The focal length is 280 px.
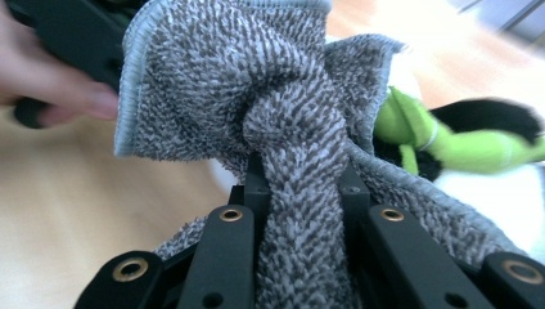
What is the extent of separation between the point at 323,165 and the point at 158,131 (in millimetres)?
54

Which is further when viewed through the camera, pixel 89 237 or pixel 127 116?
pixel 89 237

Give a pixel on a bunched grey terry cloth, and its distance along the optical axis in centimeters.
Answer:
[257, 97], 8.4 centimeters

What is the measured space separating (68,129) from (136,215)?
0.108 metres

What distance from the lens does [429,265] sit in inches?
2.11

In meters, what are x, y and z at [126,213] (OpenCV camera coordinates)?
(-0.105, 0.042, 0.200)

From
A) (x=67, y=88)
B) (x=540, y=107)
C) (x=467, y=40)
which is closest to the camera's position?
(x=67, y=88)

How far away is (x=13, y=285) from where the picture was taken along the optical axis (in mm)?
172

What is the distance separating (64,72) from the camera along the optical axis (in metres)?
0.140

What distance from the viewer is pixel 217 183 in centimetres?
21.7

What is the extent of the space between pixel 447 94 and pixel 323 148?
0.277 metres

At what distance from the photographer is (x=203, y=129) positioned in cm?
9.3

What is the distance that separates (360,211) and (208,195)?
15.5 cm

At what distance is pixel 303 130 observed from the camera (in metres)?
0.080

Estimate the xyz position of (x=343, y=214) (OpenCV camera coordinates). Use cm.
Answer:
(1.9, 1.6, 7.5)

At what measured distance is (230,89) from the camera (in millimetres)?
82

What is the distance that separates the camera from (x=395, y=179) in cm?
9.0
